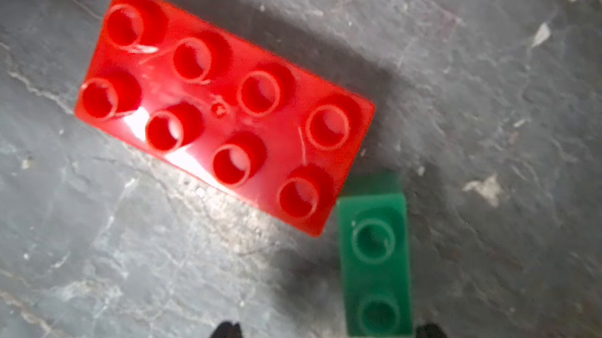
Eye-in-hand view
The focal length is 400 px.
Before I pick it up, is the red brick located at (224,106) wider than 50 millimetres? nope
Checking: how far is the dark-green brick located at (376,260) from the red brick located at (224,106)? 46 millimetres
What is the longest measurement of the red brick located at (224,106)? 64 millimetres
